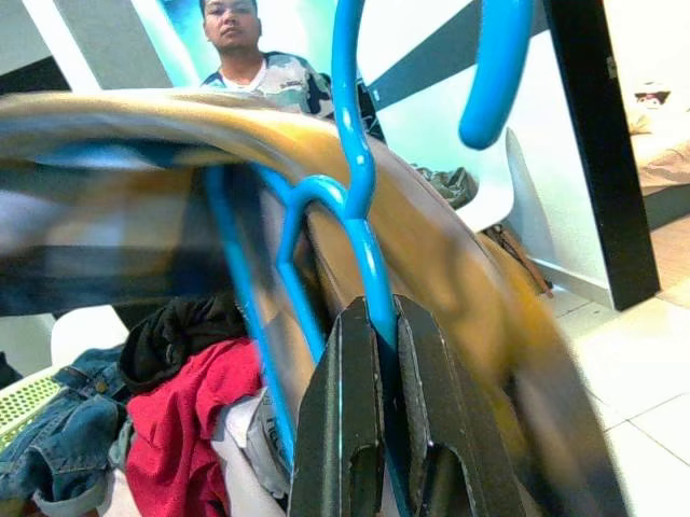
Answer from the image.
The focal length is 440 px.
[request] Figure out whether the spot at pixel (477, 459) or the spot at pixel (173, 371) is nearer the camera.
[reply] The spot at pixel (477, 459).
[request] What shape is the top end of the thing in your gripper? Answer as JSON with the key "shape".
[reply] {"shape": "curved hook"}
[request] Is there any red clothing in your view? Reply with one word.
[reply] Yes
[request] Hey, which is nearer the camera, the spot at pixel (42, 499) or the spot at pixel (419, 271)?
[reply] The spot at pixel (419, 271).
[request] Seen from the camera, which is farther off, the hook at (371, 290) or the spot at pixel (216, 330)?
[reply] The spot at pixel (216, 330).
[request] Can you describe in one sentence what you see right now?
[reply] My black gripper is holding a blue hanger with a blurry yellow-brown garment on it, with a pile of clothes at the lower left and a man in a camouflage-patterned top in the background.
